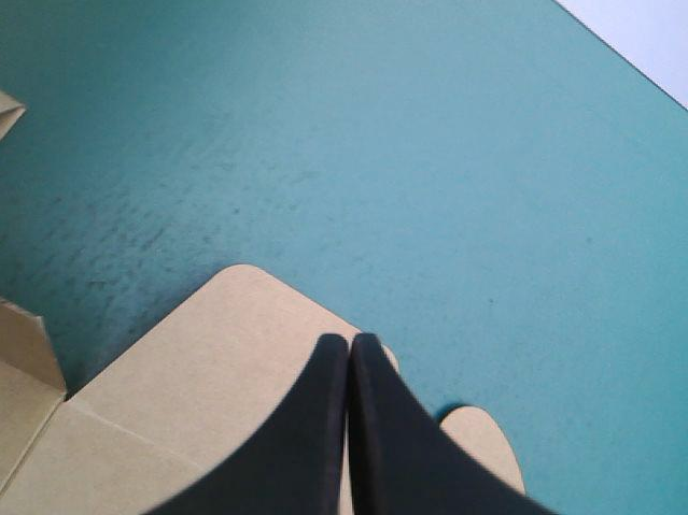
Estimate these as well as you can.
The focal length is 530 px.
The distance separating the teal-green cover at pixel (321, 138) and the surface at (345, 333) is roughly 4.6 in.
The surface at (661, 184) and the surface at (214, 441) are 14.0 in apart.
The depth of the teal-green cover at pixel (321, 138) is 12.3 in.
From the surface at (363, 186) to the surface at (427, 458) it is 10.0 in.
